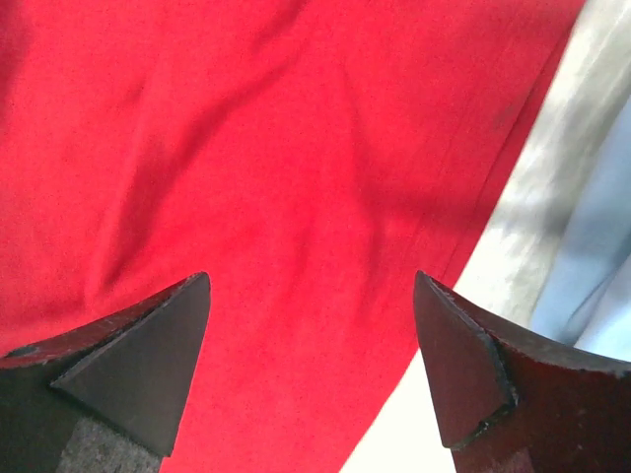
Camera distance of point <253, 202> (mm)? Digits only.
229
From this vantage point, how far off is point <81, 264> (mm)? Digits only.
261
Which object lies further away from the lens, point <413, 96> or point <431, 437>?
point <431, 437>
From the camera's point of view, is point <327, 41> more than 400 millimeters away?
no
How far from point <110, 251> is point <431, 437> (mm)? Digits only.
251
